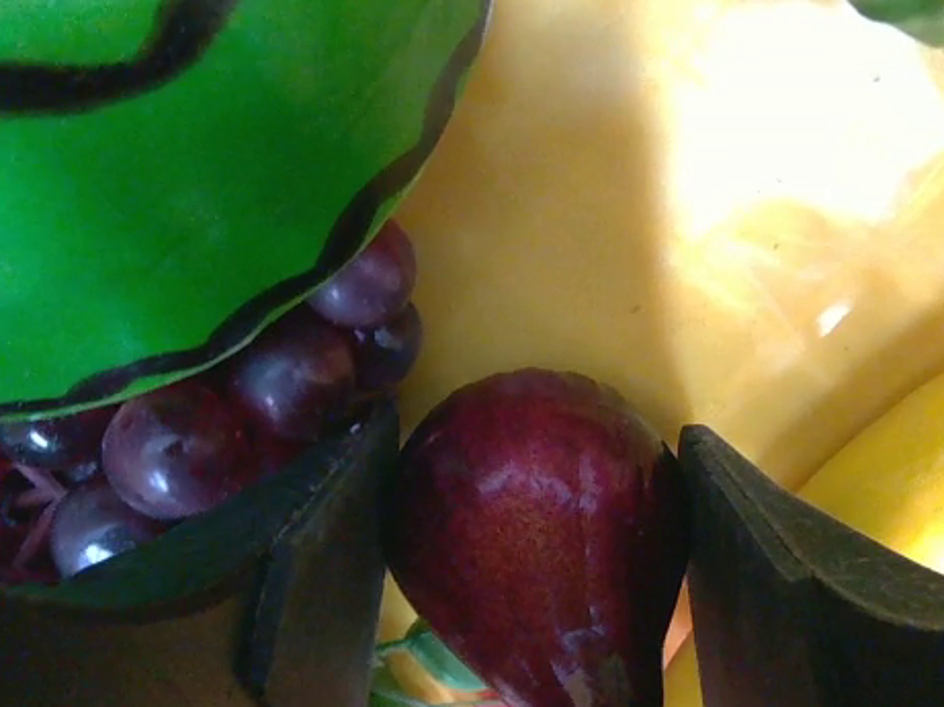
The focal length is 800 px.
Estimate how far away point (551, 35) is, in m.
0.124
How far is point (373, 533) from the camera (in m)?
0.120
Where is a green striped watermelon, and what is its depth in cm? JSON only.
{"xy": [142, 142], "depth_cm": 7.5}
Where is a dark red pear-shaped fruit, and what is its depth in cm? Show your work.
Position in the image: (535, 554)
Edge pixels: (513, 705), (559, 372)
Apparent span = √((559 - 513)² + (705 - 372)²) = 336 px
True span ≈ 5.1 cm
Distance from the camera = focal length · true span / apparent span = 800 · 5.1 / 336 = 12.1 cm
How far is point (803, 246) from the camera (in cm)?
13.8
